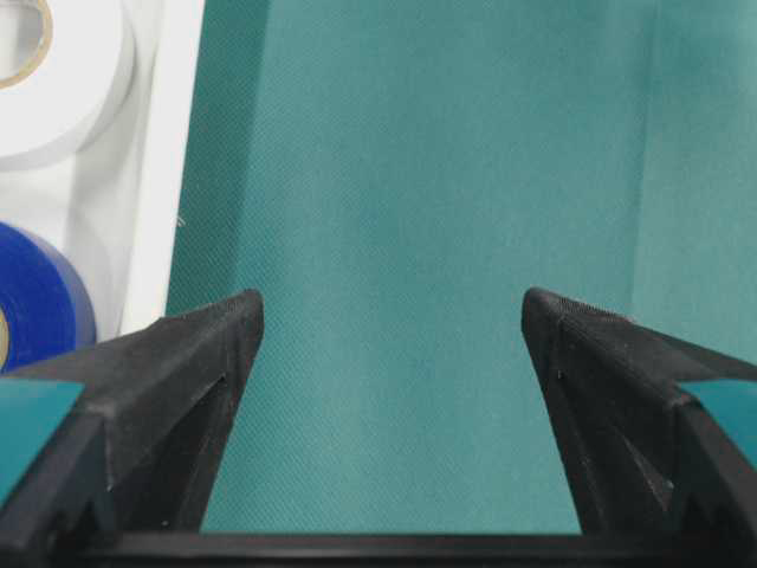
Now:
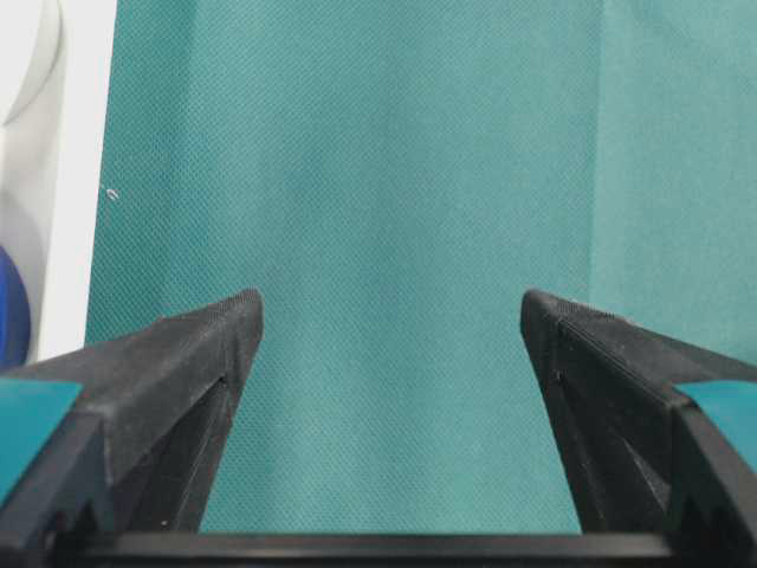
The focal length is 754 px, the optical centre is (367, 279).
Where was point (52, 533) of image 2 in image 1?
on the gripper
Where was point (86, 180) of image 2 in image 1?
[166, 213]
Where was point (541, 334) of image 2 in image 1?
on the gripper
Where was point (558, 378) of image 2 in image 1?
on the gripper
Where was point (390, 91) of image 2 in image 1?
[446, 131]
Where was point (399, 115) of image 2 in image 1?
[453, 154]
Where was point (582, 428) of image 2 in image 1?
on the gripper
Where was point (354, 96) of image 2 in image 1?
[411, 134]
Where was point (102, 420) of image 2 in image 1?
on the gripper
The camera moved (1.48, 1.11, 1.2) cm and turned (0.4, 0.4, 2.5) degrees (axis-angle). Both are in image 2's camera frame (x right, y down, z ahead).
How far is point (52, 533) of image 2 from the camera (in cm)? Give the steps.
Match in image 1: it moves with the camera, so can't triangulate
Depth ≈ 8.6 cm
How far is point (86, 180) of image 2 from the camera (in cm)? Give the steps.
Match in image 1: (166, 213)
Lens distortion: small
Corrected for the turn = (166, 213) rotated by (-0.4, -0.4, -2.5) degrees = (158, 227)
Disparity in x = 158 - 86 = 72 px
Pixels from centre = 158 - 367 = -209 px
Depth = (focal length × move right - pixels from centre × move ahead) / disparity = (754 × 1.48 - (-209) × 1.2) / 72 = (1115.92 - (-250.8)) / 72 = 1366.72 / 72 = 19.0 cm
